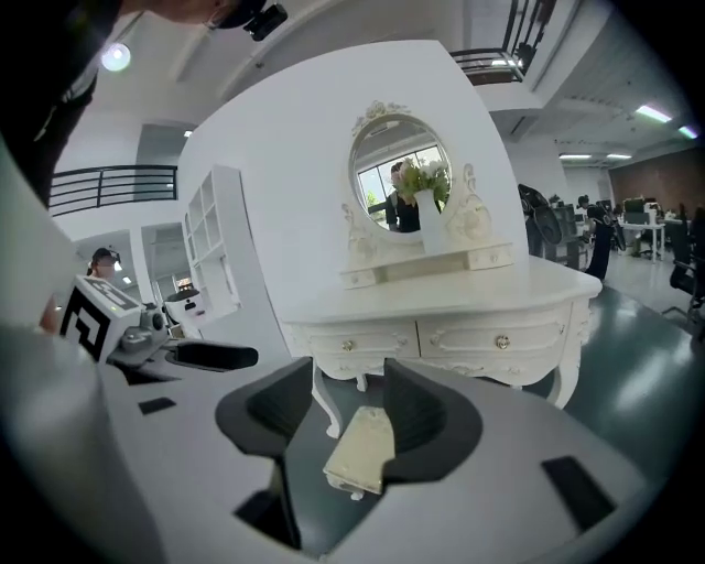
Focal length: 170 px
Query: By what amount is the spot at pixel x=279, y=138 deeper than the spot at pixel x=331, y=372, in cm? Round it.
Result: By about 31 cm.
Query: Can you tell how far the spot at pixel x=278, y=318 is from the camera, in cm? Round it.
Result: Estimated at 129 cm.
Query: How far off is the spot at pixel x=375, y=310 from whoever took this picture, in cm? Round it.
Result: Maybe 44 cm.
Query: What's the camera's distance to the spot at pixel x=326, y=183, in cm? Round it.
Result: Approximately 80 cm.
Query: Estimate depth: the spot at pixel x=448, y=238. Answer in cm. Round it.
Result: Its depth is about 59 cm.
